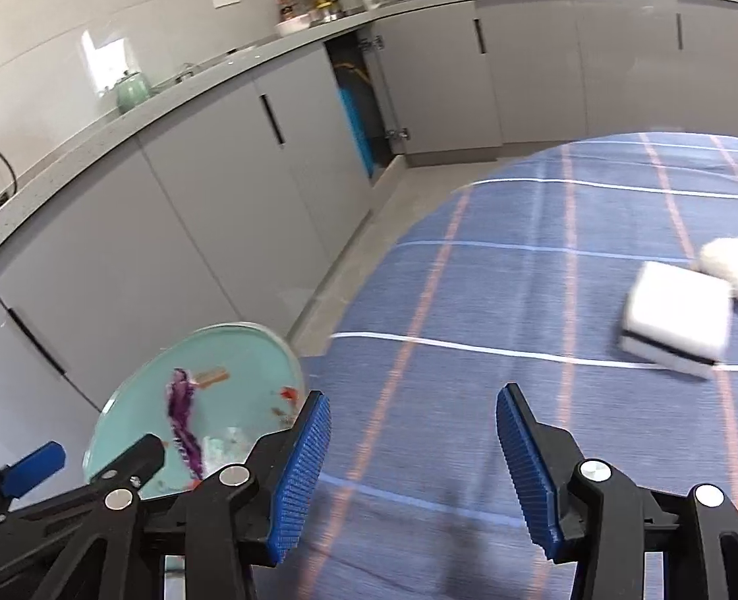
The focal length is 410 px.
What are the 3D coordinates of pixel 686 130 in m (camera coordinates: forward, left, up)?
(1.197, -1.300, 0.710)

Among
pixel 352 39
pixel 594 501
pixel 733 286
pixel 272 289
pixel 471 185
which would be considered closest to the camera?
pixel 594 501

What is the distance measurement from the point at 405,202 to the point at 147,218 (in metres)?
1.142

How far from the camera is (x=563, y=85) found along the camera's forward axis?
1.331 metres

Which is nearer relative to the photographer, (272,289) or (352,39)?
(272,289)

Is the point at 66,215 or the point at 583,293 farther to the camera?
the point at 66,215

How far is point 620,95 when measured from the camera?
1250 mm

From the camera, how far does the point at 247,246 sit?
0.971 metres

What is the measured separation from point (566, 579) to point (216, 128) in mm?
975

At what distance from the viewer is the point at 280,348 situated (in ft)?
0.962

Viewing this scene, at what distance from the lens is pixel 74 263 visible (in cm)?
56.8

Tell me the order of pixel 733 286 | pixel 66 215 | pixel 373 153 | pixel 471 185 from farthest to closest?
pixel 373 153 > pixel 66 215 > pixel 471 185 > pixel 733 286

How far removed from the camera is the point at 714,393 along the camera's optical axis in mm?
147

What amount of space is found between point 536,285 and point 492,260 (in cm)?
3.8

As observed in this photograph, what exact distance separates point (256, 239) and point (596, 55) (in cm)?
140.0

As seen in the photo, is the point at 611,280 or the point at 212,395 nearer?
the point at 611,280

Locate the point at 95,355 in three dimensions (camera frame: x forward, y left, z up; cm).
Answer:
(61.1, 49.7, -10.0)

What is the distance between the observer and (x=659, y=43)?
101.4 cm

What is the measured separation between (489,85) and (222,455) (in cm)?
163.3

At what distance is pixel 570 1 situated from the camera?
3.514ft

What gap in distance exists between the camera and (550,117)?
4.761ft

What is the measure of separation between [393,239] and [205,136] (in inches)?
32.16

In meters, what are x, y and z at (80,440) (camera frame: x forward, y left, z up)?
(0.567, 0.526, -0.250)
